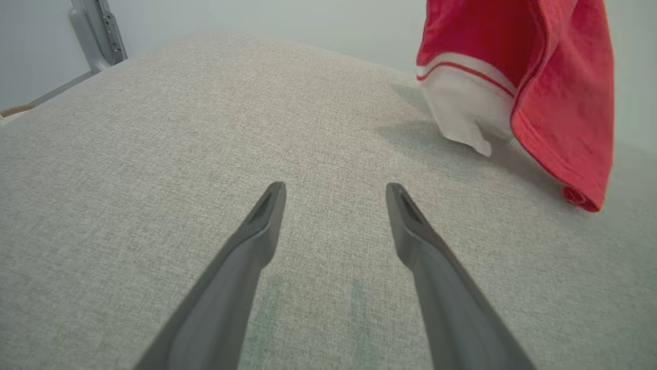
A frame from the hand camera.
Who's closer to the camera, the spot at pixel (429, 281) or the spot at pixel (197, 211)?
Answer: The spot at pixel (429, 281).
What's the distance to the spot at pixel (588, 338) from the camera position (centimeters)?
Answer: 14.9 centimeters.
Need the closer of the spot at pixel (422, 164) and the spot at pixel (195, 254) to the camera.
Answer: The spot at pixel (195, 254).
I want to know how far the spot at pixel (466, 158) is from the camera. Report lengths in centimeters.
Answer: 24.4 centimeters.
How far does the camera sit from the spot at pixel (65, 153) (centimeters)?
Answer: 17.1 centimeters.
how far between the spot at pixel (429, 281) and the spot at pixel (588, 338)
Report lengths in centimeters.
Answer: 18.0 centimeters.
